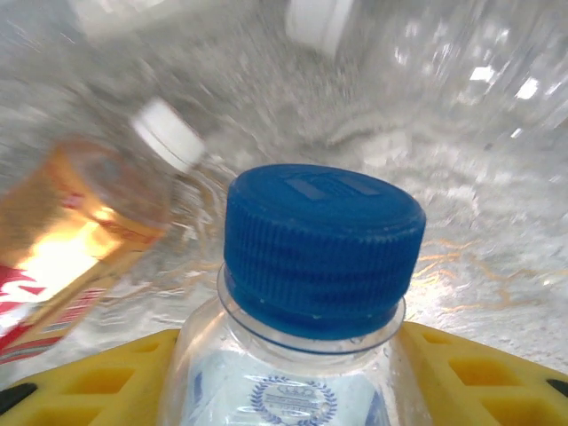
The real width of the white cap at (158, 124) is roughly 1.7 cm.
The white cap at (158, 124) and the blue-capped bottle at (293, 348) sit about 10.8 cm from each other.
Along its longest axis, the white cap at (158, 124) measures 3.1 cm.
